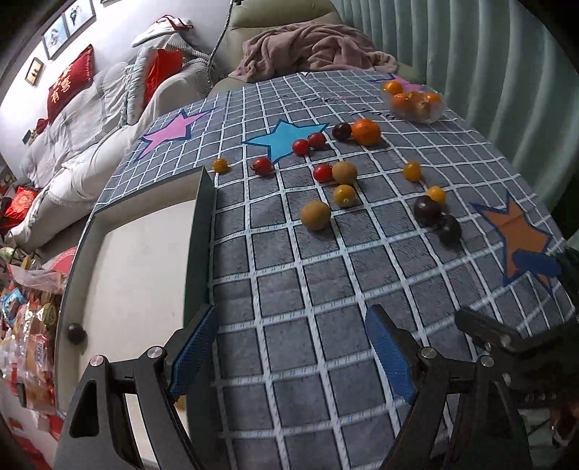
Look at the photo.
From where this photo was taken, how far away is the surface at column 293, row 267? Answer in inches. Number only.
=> 7.2
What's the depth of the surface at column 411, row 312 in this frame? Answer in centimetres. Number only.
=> 14.6
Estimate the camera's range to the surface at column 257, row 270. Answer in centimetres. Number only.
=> 18.5
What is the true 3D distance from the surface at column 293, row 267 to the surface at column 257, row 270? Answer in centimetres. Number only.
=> 3.1
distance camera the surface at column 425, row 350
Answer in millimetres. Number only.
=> 69
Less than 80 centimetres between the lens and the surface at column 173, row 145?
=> yes
